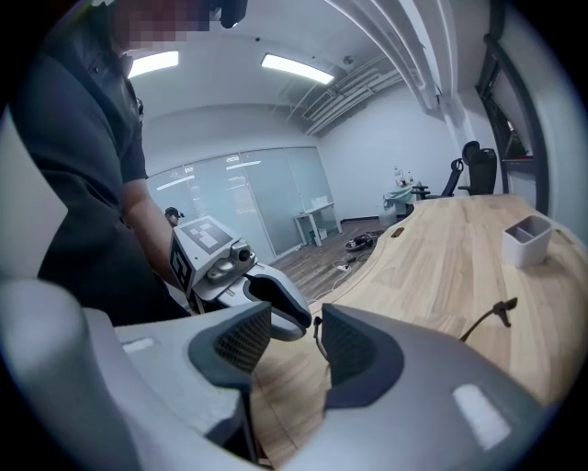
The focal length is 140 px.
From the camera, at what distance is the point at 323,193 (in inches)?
150.40

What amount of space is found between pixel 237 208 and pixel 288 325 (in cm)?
284.0

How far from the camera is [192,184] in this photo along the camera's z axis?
2166 millimetres

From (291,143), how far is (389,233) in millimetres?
3566

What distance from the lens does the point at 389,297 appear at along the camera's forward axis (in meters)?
0.251

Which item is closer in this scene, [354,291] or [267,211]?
[354,291]

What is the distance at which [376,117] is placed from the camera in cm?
222.0

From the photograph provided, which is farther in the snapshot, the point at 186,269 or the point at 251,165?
the point at 251,165

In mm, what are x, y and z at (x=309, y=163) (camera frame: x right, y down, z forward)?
(379, -1941, 3530)

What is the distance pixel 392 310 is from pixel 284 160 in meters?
3.549

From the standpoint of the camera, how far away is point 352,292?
12.46 inches

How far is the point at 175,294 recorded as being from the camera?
189.1 centimetres

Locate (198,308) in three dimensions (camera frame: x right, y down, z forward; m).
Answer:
(-0.114, 0.088, 0.133)

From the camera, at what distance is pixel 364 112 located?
235.6cm

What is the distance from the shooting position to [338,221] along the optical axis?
3.468 m

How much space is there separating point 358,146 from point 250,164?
2576 mm

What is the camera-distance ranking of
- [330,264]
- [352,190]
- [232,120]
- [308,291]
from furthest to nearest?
[352,190] > [232,120] > [330,264] > [308,291]

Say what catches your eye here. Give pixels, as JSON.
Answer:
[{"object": "white container", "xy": [525, 242]}]
